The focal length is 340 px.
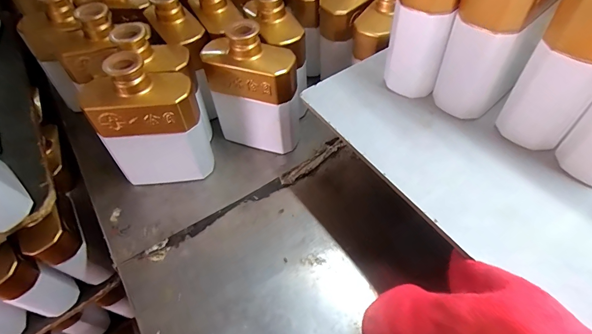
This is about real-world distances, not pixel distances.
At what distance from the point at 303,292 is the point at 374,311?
3.84 inches

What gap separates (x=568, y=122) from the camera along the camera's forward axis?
0.870 ft

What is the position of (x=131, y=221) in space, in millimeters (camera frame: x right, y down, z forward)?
(-200, 67, 415)

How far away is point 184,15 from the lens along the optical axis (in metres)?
0.425

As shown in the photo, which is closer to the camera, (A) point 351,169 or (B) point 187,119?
(B) point 187,119

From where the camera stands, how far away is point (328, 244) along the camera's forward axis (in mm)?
379

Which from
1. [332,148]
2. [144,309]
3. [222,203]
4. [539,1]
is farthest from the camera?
[332,148]

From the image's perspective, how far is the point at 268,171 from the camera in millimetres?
455

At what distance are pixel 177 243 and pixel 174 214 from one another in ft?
0.129

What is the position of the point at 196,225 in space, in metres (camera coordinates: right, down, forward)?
(-0.119, 0.070, 0.405)

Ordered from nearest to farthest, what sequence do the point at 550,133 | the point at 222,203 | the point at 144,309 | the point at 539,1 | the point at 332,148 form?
the point at 539,1
the point at 550,133
the point at 144,309
the point at 222,203
the point at 332,148

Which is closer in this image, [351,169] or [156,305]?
[156,305]

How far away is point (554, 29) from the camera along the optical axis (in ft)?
0.763

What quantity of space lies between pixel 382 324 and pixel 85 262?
43.5 cm

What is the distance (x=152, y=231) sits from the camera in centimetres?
40.5

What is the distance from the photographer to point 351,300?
0.343 metres

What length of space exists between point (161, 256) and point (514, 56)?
1.305ft

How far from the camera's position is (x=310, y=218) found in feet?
1.324

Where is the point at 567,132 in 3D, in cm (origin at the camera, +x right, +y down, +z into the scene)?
(21.9, -2.8, 27.2)

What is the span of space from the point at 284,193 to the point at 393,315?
213mm

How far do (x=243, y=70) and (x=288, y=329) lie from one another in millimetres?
272

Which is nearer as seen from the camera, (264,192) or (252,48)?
(252,48)

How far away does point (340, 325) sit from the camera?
33.0 centimetres
